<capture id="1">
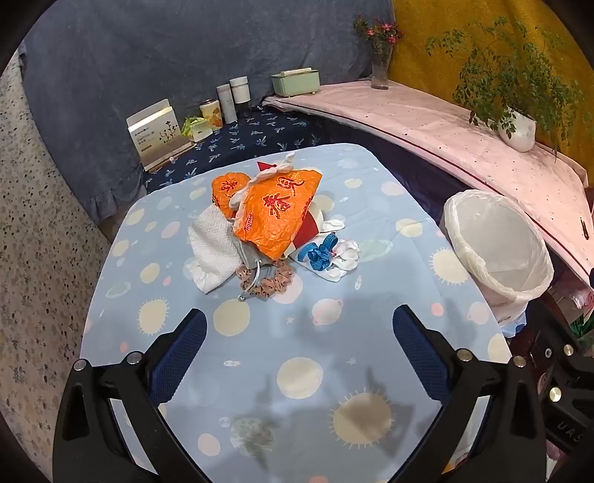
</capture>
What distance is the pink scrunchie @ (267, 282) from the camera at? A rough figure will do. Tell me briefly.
About 11 inches.
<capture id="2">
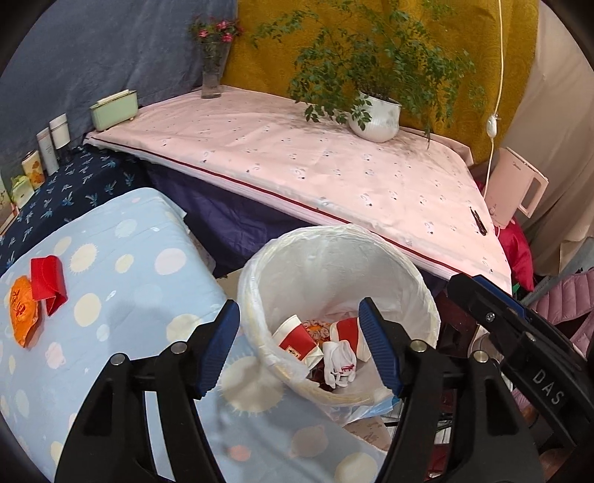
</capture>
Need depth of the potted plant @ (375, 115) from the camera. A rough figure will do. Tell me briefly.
Somewhere near 21 inches.
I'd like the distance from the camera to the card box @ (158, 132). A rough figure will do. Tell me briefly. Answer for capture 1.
29 inches or so.
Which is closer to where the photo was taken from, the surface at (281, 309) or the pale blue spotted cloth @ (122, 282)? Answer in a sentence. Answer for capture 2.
The pale blue spotted cloth @ (122, 282) is nearer.
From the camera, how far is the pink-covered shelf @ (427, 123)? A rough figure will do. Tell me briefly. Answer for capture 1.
Estimated at 22 inches.
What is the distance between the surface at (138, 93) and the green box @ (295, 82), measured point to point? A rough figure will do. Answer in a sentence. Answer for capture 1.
I'd say 26 inches.
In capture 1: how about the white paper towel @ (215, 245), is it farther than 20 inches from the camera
no
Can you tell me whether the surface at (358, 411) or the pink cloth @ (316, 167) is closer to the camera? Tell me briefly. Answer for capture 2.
Closer: the surface at (358, 411)
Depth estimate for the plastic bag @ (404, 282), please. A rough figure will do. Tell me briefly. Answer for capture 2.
12 inches or so.
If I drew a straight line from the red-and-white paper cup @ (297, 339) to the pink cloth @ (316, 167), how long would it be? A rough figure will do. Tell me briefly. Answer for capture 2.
Around 13 inches.
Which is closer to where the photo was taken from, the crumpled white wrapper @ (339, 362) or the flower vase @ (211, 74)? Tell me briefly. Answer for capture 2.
The crumpled white wrapper, by the look of it.
